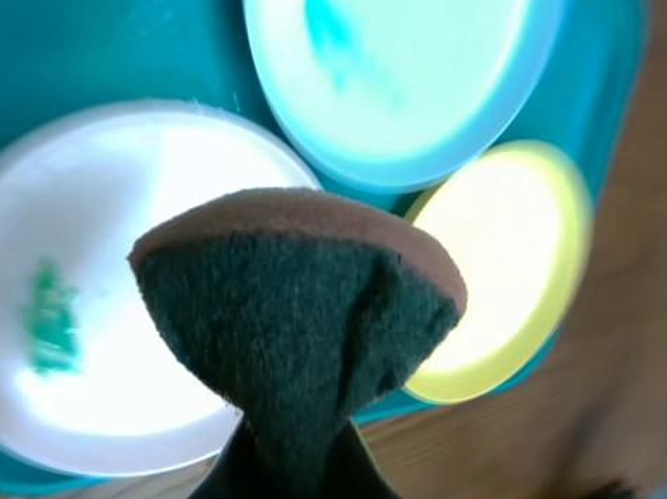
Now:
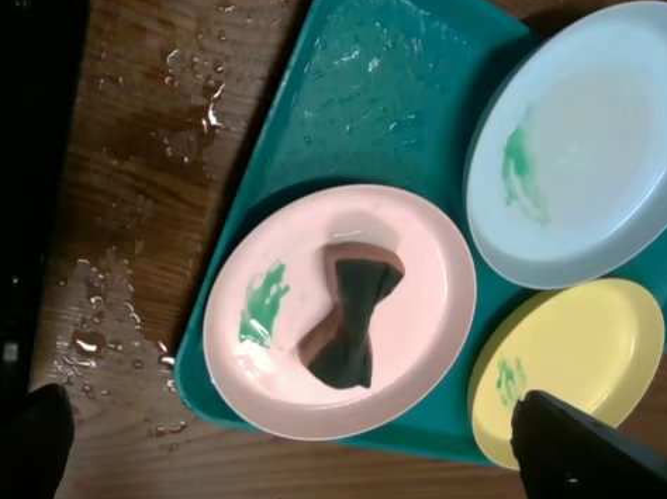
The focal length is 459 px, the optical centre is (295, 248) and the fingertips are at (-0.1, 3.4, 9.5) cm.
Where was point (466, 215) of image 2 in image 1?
[281, 121]
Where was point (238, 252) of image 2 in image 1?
out of view
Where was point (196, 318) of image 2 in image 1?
out of view
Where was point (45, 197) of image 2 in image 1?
out of view
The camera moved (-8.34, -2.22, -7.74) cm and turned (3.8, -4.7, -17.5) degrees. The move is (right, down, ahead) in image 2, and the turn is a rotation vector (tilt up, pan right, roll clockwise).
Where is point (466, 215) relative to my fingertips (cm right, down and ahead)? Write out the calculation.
In image 1: (281, 121)
Lens distortion: small
Without the rotation = (281, 121) rotated by (-3.8, 4.7, 17.5) degrees = (352, 160)
Shift in x = 352 - 466 = -114 px
Pixels from centre = 352 - 295 = 57 px
Depth = (focal length * move right - pixels from centre * move ahead) / shift = (459 * (-8.34) - 57 * (-7.74)) / (-114) = (-3828.06 - (-441.18)) / (-114) = -3386.88 / (-114) = 29.7 cm
Right of the camera = (x - centre x) * depth / focal length = (466 - 295) * 29.7 / 459 = 11.1 cm
Down from the camera = (y - centre y) * depth / focal length = (215 - 248) * 29.7 / 459 = -2.1 cm
From the fingertips = (right, down, depth) - fingertips = (11.1, -2.1, 29.7) - (-0.1, 3.4, 9.5) = (11.2, -5.5, 20.2) cm
Is that point where the fingertips would close? no
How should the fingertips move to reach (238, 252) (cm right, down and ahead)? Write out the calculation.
In image 1: out of view, so can't triangulate
Estimated depth: about 26.2 cm
Right of the camera = (x - centre x) * depth / focal length = (238 - 295) * 26.2 / 459 = -3.3 cm
Down from the camera = (y - centre y) * depth / focal length = (252 - 248) * 26.2 / 459 = 0.2 cm
From the fingertips = (right, down, depth) - fingertips = (-3.3, 0.2, 26.2) - (-0.1, 3.4, 9.5) = (-3.2, -3.2, 16.7) cm
Is that point where the fingertips would close? no
